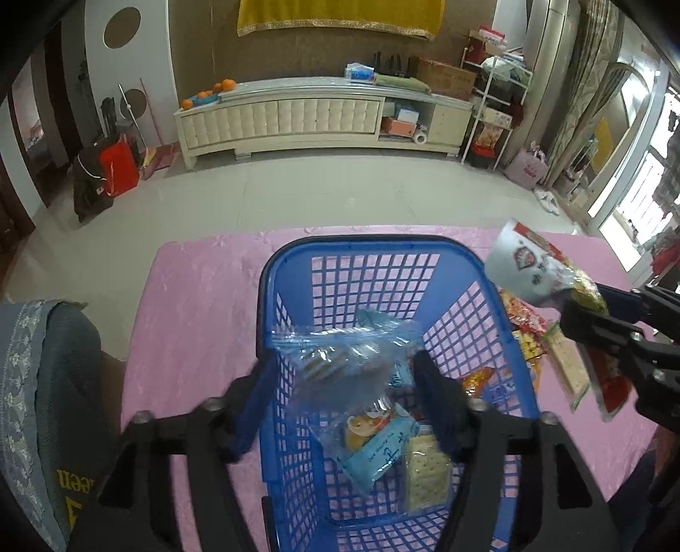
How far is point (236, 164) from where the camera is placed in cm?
121.9

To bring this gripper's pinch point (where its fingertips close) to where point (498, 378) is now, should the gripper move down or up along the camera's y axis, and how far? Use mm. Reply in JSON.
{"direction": "down", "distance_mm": 38}

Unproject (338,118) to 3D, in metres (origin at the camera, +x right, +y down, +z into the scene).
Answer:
(-0.029, -0.859, 1.164)

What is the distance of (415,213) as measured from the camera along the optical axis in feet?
3.59

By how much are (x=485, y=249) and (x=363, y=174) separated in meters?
0.97

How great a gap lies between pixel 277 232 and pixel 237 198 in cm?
85.5

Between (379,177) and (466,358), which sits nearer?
(466,358)

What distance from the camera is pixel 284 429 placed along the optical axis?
0.14 metres

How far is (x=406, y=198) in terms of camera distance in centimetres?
114.4

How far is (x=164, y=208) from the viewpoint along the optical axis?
1.02 m

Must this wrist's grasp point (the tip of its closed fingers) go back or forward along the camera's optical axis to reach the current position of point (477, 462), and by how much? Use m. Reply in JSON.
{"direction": "back", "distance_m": 0.082}

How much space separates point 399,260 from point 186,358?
0.25 m

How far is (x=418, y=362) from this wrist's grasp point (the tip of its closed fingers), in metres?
0.04

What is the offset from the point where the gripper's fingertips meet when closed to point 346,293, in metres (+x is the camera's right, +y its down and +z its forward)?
(0.002, -0.025, 0.100)

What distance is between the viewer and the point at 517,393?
13.9 centimetres

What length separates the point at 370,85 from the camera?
1047mm

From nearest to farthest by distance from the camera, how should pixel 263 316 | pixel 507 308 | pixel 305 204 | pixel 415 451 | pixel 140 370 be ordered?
pixel 263 316 < pixel 415 451 < pixel 140 370 < pixel 507 308 < pixel 305 204

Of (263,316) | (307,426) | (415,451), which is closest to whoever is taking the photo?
(263,316)

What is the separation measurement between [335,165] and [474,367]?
125.6 centimetres

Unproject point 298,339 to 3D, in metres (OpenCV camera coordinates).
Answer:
(-0.028, 0.034, 0.152)

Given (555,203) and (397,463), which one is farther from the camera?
(555,203)

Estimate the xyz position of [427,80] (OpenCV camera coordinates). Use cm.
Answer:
(46.5, -113.3, 107.3)

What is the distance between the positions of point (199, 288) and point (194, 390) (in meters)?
0.13

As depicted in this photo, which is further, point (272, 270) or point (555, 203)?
point (555, 203)

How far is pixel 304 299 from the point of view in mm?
222

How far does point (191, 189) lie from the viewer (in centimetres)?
109.7

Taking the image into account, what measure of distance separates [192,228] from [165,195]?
0.39 m
